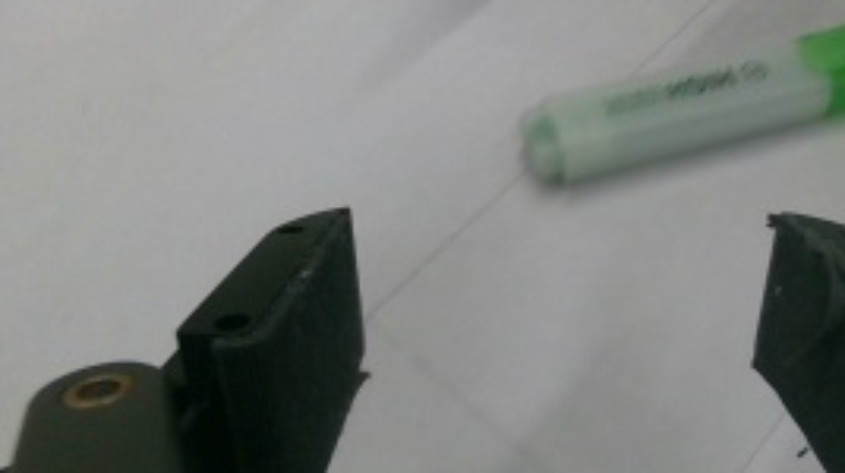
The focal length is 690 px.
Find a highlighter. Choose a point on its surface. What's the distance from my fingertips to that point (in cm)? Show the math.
Where the fingertips would meet: pixel (547, 295), depth ~ 10.8 cm
Highlighter: pixel (745, 93), depth ~ 18.1 cm
Ahead = object depth - fingertip depth = 18.1 - 10.8 = 7.3 cm
Right of the fingertips ~ 5.6 cm
Down from the fingertips ~ -5.7 cm
Total distance = sqrt(ahead**2 + right**2 + down**2) = sqrt(7.3**2 + 5.6**2 + (-5.7)**2) = 10.8 cm
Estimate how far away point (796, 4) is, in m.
0.215
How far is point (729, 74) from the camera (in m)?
0.184
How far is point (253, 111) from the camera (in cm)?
21.4
